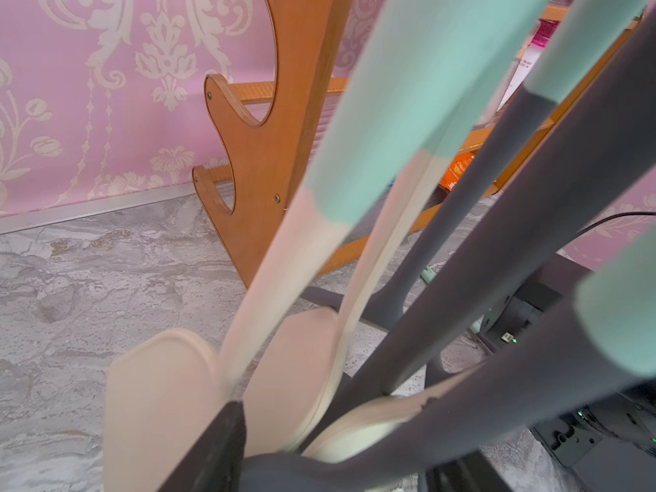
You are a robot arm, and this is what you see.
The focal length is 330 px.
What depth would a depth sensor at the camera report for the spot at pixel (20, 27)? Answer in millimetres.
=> The distance between the camera and the spot at pixel (20, 27) comes out to 252 mm.
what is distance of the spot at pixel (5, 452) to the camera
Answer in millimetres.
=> In this image, the depth of the spot at pixel (5, 452) is roughly 244 mm.
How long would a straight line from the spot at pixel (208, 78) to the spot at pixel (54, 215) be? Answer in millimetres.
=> The distance of the spot at pixel (208, 78) from the spot at pixel (54, 215) is about 228 mm.
